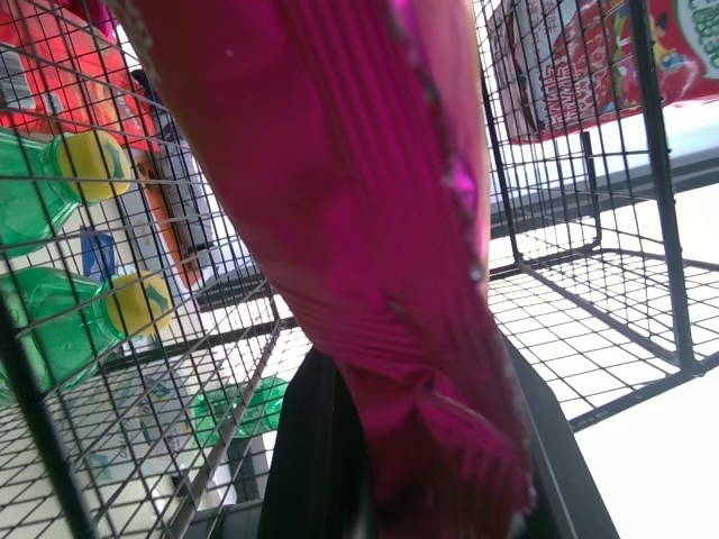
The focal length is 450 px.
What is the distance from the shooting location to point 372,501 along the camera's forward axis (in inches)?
2.58

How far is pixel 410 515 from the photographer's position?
6.6cm

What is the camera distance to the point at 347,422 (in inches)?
2.51

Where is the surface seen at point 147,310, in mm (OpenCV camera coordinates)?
(-111, 23, 234)

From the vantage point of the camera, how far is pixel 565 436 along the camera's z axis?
6.3cm

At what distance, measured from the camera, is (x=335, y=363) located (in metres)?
0.068

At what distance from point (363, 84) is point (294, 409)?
46 millimetres

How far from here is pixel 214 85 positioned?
0.164 ft

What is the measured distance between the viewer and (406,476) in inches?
2.58

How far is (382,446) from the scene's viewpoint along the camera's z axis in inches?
2.55

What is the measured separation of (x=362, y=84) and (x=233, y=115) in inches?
0.61

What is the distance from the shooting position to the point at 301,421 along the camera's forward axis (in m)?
0.064

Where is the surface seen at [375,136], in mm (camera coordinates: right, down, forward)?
(2, -16, 53)

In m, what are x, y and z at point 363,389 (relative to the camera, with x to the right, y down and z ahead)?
(0.001, 0.018, 0.065)
